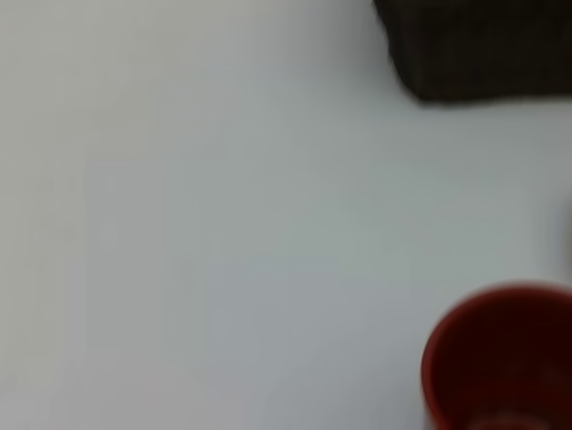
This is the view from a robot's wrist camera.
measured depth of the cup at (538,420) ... 15 inches.
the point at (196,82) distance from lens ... 23 inches.
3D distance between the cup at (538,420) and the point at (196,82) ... 12 inches.
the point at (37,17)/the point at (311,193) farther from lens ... The point at (37,17).
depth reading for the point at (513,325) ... 14 inches.
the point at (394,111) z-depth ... 22 inches.
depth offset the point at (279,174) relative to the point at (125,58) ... -3 inches.
